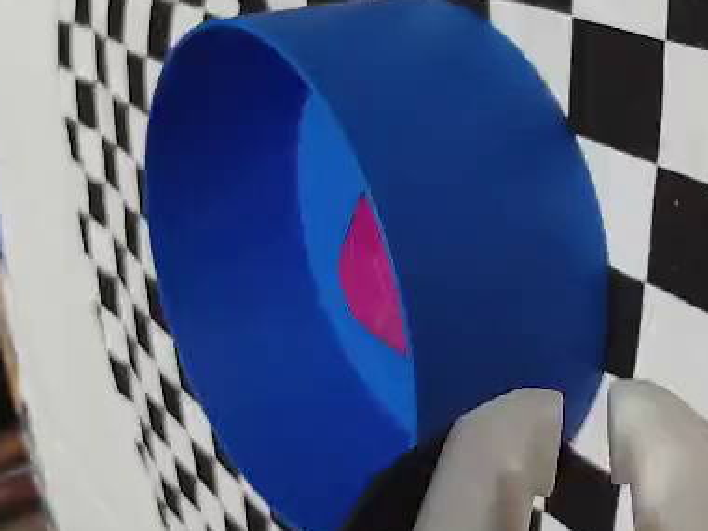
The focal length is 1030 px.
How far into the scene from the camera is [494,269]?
151 millimetres

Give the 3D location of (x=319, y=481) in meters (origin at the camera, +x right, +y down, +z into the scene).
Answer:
(-0.008, 0.046, 0.213)

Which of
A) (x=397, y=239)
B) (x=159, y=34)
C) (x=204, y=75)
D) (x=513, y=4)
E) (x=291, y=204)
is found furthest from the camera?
(x=159, y=34)

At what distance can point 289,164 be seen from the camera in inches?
9.56

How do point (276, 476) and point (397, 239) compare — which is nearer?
point (397, 239)

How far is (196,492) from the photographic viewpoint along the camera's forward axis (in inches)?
15.30

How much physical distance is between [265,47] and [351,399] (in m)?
0.084

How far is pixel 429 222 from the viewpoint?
14.5cm

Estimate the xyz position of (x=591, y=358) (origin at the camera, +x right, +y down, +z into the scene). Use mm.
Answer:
(40, 16, 168)

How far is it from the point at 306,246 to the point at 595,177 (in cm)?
10.1

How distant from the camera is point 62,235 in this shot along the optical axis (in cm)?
45.7

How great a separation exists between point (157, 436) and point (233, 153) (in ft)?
0.692

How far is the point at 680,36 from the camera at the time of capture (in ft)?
0.459

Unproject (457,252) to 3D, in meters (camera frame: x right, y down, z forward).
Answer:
(0.015, -0.002, 0.147)

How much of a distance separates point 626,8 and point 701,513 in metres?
0.089

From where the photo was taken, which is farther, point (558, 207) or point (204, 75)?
point (204, 75)

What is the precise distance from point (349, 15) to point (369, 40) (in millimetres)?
11

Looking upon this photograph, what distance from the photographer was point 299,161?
0.243m

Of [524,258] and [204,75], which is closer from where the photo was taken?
[524,258]

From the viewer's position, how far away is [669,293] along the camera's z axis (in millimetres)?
155

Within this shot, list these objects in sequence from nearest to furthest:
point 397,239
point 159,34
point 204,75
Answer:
point 397,239 < point 204,75 < point 159,34

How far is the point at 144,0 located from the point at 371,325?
14.7cm

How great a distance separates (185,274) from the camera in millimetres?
232
